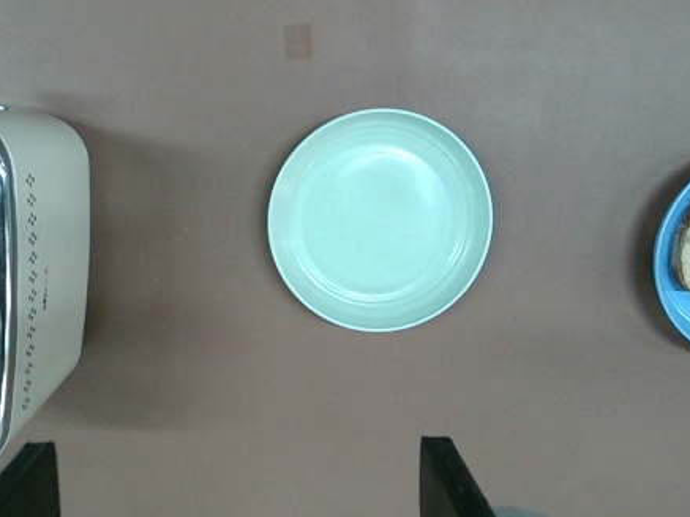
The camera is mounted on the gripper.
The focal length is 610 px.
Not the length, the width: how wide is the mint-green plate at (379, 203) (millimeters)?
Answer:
approx. 198 mm
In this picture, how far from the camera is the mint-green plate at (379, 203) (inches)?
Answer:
approx. 21.7 in
